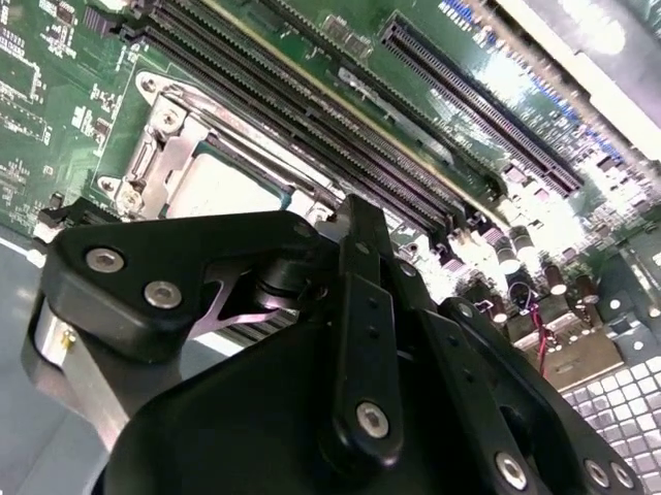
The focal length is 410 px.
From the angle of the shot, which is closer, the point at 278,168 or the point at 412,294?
the point at 412,294

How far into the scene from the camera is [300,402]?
6.9 cm

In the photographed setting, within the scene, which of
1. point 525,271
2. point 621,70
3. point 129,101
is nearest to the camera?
point 621,70

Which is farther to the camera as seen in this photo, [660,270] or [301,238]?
[660,270]

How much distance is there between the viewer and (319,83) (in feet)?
0.369

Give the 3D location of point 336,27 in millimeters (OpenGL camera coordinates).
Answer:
(2, 70, -132)

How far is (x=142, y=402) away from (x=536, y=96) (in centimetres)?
14.6

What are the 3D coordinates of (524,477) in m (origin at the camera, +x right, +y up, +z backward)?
(0.031, -0.037, -0.065)

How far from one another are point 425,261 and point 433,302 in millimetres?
79

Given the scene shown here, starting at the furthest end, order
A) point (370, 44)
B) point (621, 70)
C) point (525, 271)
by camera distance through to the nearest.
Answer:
point (525, 271) → point (370, 44) → point (621, 70)

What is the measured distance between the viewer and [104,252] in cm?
7.4

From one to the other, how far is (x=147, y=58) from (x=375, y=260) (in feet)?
0.365

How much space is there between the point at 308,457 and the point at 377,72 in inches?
4.81

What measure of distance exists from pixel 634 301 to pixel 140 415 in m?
0.188

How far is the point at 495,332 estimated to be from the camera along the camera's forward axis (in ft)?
0.378

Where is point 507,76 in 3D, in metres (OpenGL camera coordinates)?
(0.059, 0.056, -0.135)

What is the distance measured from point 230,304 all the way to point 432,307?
53 mm

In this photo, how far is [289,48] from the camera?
0.113 m

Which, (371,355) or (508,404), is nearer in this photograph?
(371,355)

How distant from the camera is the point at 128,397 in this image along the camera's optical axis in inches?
2.59

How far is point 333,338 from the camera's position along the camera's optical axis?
8.0cm

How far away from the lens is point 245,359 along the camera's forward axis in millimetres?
72

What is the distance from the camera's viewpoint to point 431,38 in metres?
0.131
